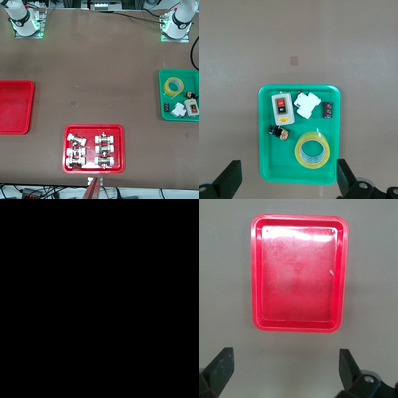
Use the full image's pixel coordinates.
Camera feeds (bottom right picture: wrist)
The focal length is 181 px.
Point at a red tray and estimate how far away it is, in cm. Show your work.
Location: (256, 268)
Edge pixels: (297, 331), (300, 215)
Apparent span = sqrt((300 - 297)^2 + (331 - 215)^2) = 116 px
Real span ≈ 33.0 cm
Depth = focal length * real span / apparent span = 181 * 33.0 / 116 = 51.5 cm
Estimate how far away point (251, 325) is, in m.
0.568
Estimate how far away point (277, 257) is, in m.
0.527
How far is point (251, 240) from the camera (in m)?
0.489
